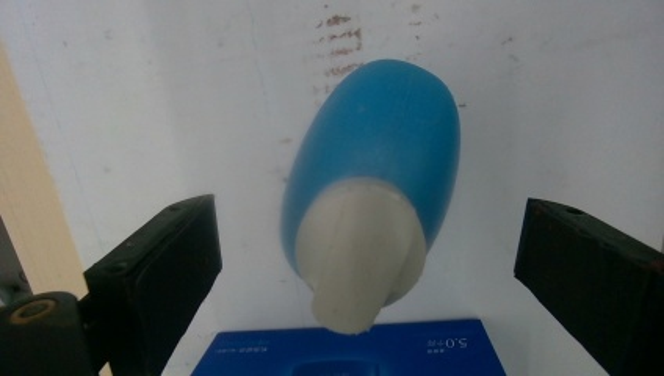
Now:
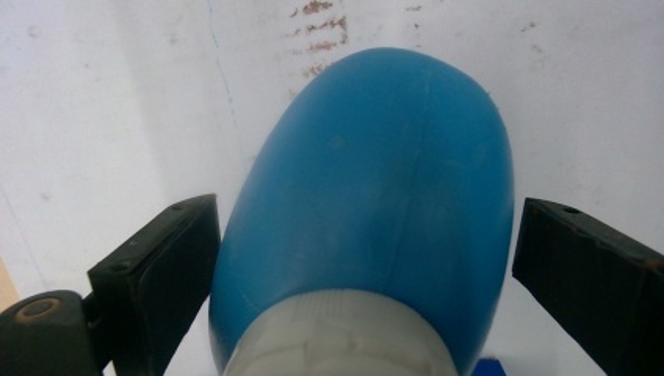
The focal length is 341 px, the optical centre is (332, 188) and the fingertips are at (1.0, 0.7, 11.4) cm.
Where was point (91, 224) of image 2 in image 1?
[143, 194]
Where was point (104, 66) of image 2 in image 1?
[163, 63]
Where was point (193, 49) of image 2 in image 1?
[236, 51]
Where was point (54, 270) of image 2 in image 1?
[108, 231]
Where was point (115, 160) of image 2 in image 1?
[167, 141]
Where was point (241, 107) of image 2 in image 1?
[274, 99]
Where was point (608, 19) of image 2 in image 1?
[571, 36]
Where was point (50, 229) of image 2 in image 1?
[108, 197]
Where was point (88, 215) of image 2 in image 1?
[141, 186]
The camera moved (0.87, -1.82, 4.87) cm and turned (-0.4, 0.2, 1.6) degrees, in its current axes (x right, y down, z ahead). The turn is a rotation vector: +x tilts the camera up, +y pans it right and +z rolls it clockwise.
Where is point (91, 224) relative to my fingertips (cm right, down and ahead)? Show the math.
In image 1: (143, 194)
Lens distortion: small
Corrected for the turn = (143, 194) rotated by (0.4, -0.2, -1.6) degrees = (142, 197)
Shift in x = 142 - 91 = 51 px
Pixels from centre = 142 - 332 = -190 px
Depth = (focal length * move right - pixels from centre * move ahead) / shift = (341 * 0.87 - (-190) * 4.87) / 51 = (296.67 - (-925.3)) / 51 = 1221.97 / 51 = 24.0 cm
Right of the camera: about -17.2 cm
Down from the camera: about 2.6 cm
From the fingertips = (right, down, depth) - fingertips = (-17.2, 2.6, 24.0) - (1.0, 0.7, 11.4) = (-18.2, 1.9, 12.6) cm
Between the fingers? no
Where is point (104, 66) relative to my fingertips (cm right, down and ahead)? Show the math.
In image 1: (163, 63)
Lens distortion: small
Corrected for the turn = (163, 63) rotated by (0.4, -0.2, -1.6) degrees = (158, 65)
Shift in x = 158 - 104 = 54 px
Pixels from centre = 158 - 332 = -174 px
Depth = (focal length * move right - pixels from centre * move ahead) / shift = (341 * 0.87 - (-174) * 4.87) / 54 = (296.67 - (-847.38)) / 54 = 1144.05 / 54 = 21.2 cm
Right of the camera: about -14.4 cm
Down from the camera: about -7.6 cm
From the fingertips = (right, down, depth) - fingertips = (-14.4, -7.6, 21.2) - (1.0, 0.7, 11.4) = (-15.4, -8.3, 9.8) cm
Between the fingers? no
